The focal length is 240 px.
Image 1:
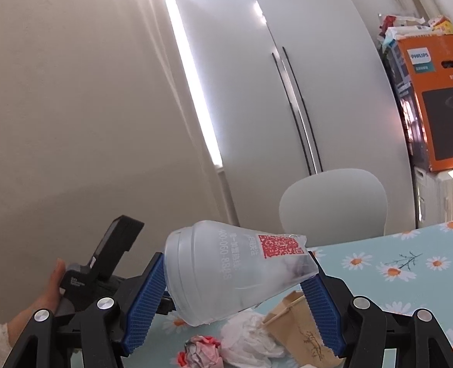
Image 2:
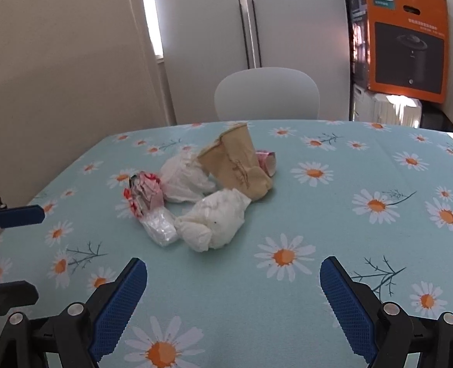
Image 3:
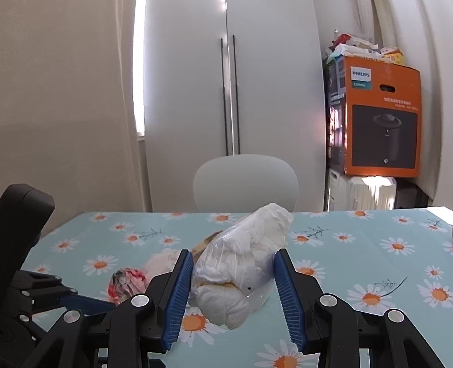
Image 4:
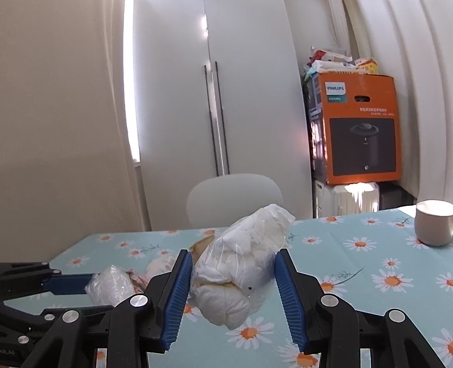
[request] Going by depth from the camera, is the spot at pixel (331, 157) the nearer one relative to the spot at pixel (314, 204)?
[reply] Yes
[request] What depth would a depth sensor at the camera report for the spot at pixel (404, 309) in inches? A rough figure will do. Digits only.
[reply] 8
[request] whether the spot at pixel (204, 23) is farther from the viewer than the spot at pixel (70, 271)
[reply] Yes
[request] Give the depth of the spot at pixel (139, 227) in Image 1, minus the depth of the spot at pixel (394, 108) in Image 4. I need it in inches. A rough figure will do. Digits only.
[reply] -26
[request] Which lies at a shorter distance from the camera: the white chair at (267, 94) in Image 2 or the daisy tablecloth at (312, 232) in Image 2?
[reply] daisy tablecloth
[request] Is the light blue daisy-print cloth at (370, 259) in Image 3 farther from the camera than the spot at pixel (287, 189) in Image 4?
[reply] No
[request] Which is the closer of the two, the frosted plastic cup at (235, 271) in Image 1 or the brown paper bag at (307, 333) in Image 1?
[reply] frosted plastic cup
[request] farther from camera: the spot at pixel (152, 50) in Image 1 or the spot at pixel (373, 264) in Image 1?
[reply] spot at pixel (152, 50) in Image 1
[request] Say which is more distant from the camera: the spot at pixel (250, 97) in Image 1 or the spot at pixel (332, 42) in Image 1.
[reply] spot at pixel (250, 97) in Image 1
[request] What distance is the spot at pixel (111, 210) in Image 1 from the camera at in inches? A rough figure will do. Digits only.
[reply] 21
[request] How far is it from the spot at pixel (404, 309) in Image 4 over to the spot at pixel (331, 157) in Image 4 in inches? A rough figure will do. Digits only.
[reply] 36
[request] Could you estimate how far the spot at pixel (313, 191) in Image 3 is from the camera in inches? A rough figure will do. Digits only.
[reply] 49
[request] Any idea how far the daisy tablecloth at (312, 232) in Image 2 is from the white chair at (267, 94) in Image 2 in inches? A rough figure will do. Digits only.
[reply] 28
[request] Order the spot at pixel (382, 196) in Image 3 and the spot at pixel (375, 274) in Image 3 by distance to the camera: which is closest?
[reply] spot at pixel (375, 274) in Image 3
